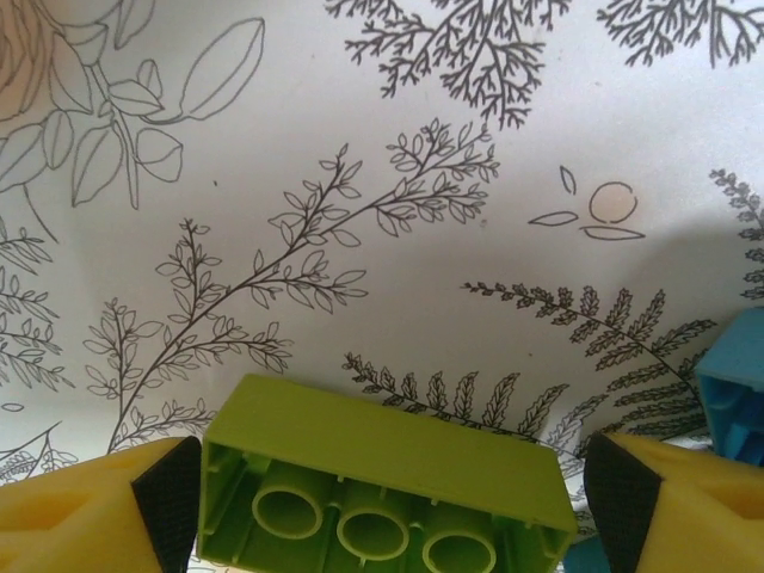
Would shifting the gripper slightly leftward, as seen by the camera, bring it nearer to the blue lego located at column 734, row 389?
No.
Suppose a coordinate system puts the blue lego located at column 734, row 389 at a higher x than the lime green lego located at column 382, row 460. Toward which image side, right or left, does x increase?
Right.
